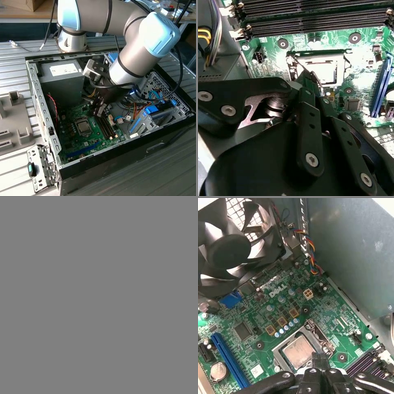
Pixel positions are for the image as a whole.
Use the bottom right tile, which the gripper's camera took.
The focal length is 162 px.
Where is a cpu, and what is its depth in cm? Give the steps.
Pixel: (297, 351)
Endpoints: (289, 360), (309, 343)
Apparent size = √((309 - 289)² + (360 - 343)²) = 26 px
Actual size ≈ 3.2 cm
Distance = focal length · actual size / apparent size = 162 · 3.2 / 26 = 19.9 cm
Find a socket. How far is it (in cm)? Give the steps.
Pixel: (301, 339)
Endpoints: (282, 369), (324, 334)
Apparent size = √((324 - 282)² + (369 - 334)²) = 55 px
Actual size ≈ 6.7 cm
Distance = focal length · actual size / apparent size = 162 · 6.7 / 55 = 19.7 cm
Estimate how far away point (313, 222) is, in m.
0.17
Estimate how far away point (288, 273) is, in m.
0.23
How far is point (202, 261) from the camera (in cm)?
13.2
